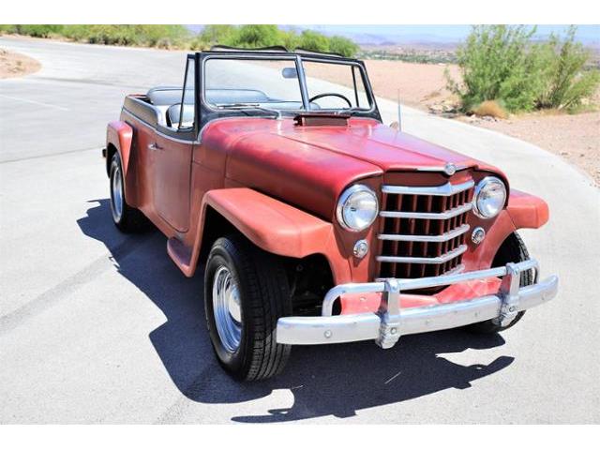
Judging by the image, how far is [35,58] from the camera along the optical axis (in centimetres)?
2880

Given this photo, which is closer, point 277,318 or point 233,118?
point 277,318

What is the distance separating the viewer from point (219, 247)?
120 inches

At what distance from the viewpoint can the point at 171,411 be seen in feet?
9.37

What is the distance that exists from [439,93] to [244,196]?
2245 cm

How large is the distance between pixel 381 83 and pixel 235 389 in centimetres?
2861

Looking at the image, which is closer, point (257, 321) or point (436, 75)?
point (257, 321)

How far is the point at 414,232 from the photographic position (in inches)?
118

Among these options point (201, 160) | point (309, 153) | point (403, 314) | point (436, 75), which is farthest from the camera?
point (436, 75)

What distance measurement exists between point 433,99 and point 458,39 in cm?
435

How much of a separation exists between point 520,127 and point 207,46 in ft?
133

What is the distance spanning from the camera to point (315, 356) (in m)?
3.43

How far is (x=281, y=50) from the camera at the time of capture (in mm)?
4215

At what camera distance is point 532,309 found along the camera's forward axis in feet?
13.5

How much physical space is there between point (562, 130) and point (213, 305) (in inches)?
514

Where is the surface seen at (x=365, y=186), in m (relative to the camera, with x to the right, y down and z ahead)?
(0.31, -0.19, 2.84)

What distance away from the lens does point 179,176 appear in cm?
410

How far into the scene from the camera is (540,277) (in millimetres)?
4559

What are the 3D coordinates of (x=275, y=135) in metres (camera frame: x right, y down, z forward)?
(-0.15, -0.54, 3.55)

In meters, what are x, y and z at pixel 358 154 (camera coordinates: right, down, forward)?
(0.31, -0.37, 3.12)

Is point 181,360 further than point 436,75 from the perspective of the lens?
No

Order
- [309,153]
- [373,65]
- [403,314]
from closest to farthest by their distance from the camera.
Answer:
[403,314] → [309,153] → [373,65]

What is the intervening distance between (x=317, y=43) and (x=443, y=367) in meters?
47.8
